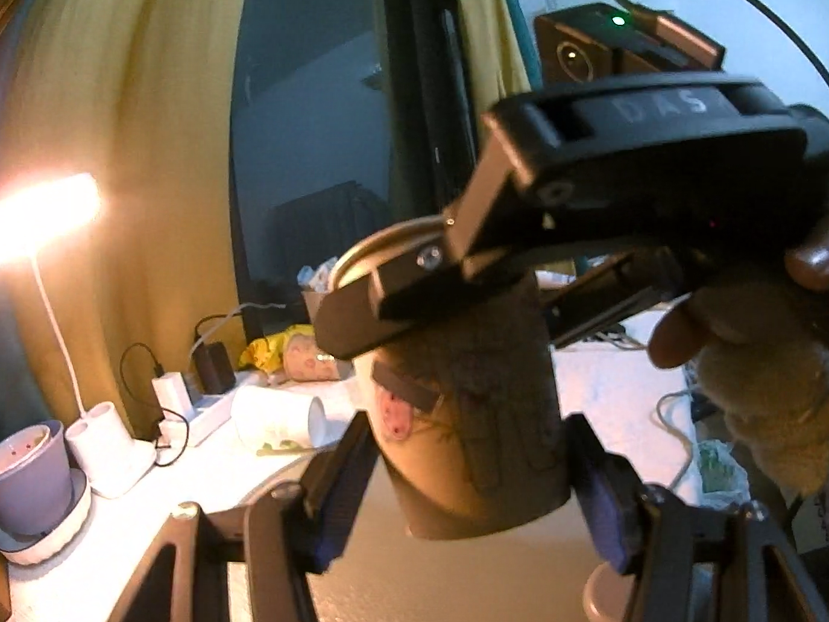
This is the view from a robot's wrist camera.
Relative to where the brown cup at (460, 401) is, is the power strip farther from the lens or closer to it?
A: farther B: closer

A: farther

Does the brown cup have a width above 3cm?
A: Yes B: No

A: Yes

From the camera's view, compared with the brown cup, is the power strip right or left?
A: right B: left

B: left

